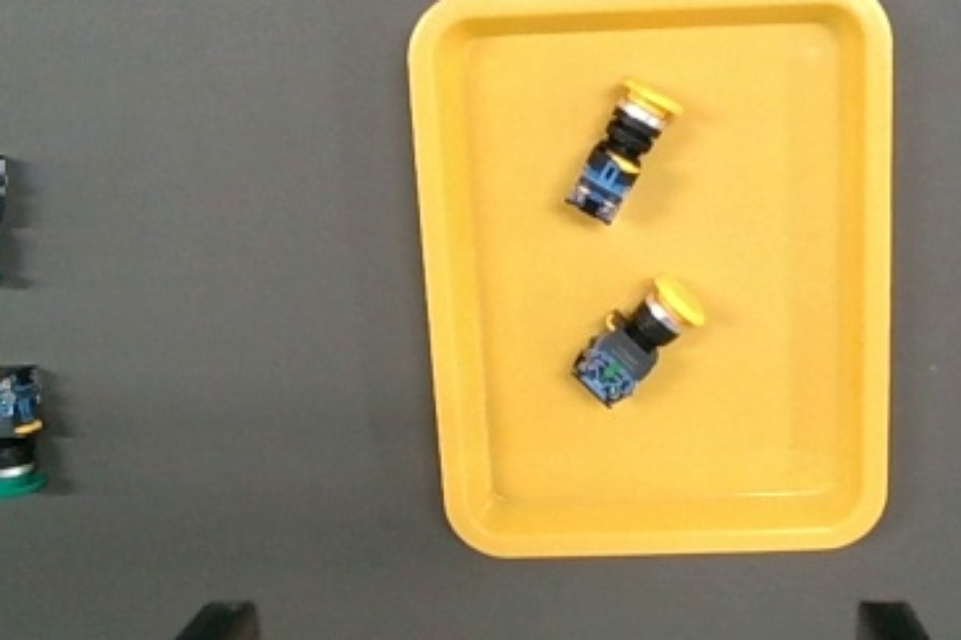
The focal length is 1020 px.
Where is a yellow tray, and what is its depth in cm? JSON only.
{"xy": [505, 171], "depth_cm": 59.6}
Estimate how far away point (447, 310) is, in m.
0.587
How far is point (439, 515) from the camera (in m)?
0.645
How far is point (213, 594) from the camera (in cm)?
66.3
